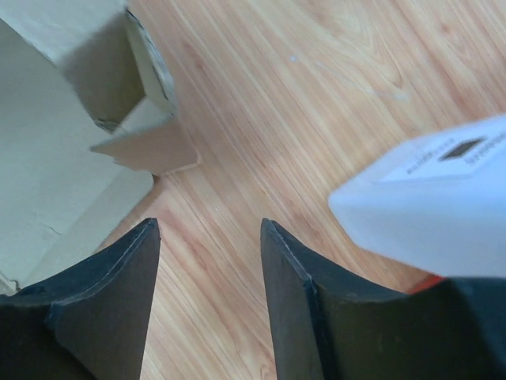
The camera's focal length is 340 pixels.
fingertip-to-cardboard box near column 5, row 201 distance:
16.3 cm.
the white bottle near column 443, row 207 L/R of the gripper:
Right.
